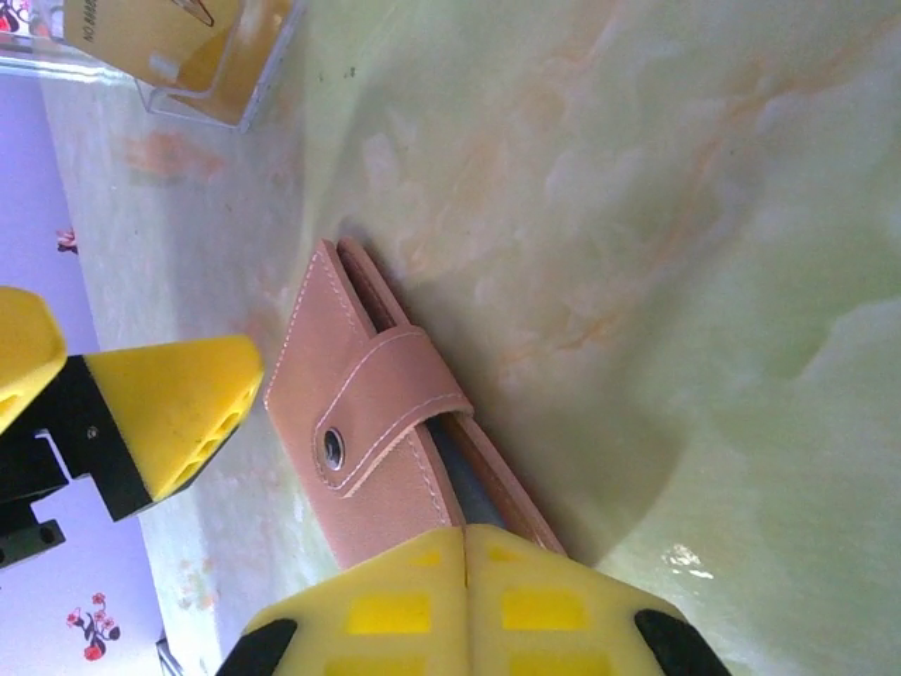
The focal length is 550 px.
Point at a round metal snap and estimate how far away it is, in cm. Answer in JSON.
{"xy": [332, 444], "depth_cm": 13.2}
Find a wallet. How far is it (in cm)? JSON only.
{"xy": [370, 411], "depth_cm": 11.9}
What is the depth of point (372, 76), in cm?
13.4
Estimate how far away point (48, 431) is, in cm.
19.0
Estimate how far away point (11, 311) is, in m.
0.091
